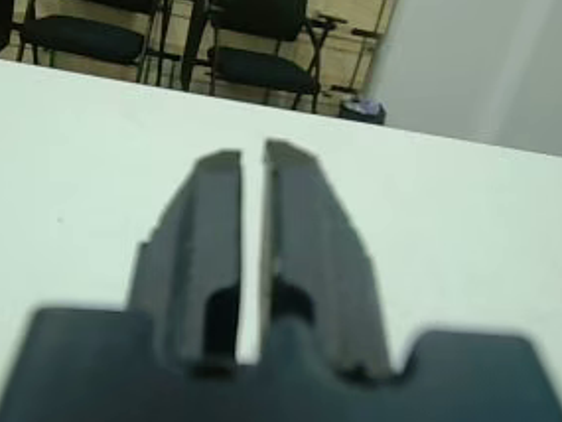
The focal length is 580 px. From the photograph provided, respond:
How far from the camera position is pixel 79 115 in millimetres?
472

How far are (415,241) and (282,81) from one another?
6.953ft

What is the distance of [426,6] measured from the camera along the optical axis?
8.974 ft

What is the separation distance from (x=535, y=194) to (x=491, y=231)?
0.139 meters

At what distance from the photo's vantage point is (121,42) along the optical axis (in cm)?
241.6

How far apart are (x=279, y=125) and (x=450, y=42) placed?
2433 mm

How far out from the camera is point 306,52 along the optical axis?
293.1 cm

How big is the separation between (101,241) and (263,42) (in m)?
2.599

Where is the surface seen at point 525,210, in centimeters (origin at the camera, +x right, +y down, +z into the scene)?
(21.3, -0.1, 52.1)

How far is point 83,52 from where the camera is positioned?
232.9cm

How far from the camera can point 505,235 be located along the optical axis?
0.454m

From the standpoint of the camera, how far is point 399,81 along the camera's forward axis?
2.884 meters

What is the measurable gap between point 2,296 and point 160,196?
142 mm

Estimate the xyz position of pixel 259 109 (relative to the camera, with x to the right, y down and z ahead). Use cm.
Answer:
(-2.3, -10.7, 61.3)

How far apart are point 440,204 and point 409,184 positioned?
0.124 feet

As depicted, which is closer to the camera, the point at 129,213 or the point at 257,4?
the point at 129,213

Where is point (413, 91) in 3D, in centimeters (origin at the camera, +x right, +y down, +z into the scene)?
(64.5, -58.5, 288.8)

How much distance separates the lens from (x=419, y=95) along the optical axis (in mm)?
2889

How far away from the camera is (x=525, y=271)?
0.406m
